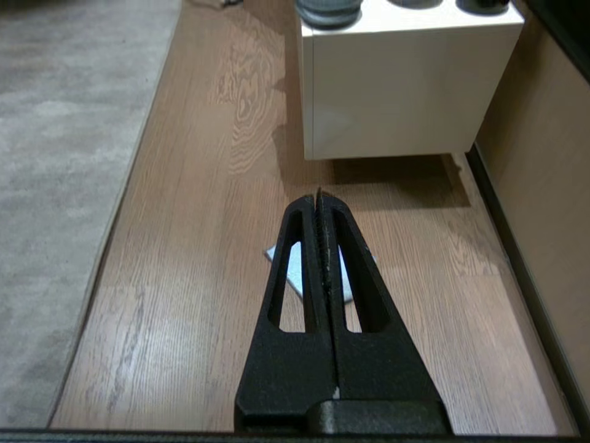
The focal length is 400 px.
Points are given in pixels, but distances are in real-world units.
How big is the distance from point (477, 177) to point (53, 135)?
1186 millimetres

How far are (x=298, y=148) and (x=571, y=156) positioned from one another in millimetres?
630

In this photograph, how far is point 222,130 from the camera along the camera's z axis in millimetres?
1138

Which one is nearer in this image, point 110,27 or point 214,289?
point 214,289

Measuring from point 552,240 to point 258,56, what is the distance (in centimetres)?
107.2

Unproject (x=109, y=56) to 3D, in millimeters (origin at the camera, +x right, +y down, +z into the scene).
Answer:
(-670, -595, 1392)

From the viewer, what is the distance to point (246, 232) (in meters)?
0.92

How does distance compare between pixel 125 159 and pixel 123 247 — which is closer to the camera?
pixel 123 247

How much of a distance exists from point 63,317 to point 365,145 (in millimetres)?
733

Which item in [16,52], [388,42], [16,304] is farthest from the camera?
[16,52]

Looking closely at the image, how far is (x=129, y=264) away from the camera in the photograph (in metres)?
0.88

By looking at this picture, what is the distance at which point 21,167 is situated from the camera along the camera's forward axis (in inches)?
41.81

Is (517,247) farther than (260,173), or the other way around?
(260,173)

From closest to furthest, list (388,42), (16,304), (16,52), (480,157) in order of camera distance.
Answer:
(388,42), (16,304), (480,157), (16,52)

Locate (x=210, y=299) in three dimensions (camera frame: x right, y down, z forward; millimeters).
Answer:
(-178, 160, 820)

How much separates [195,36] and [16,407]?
4.249 feet

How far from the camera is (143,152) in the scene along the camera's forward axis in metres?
1.09

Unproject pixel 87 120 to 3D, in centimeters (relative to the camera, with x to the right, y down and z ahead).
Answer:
(-63.2, -30.6, 117.4)

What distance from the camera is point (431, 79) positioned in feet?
2.51

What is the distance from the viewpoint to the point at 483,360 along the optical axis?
73.4 centimetres

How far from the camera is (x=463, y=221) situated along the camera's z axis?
93.4 centimetres

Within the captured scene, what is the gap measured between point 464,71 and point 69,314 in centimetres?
92.0

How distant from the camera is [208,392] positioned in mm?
708
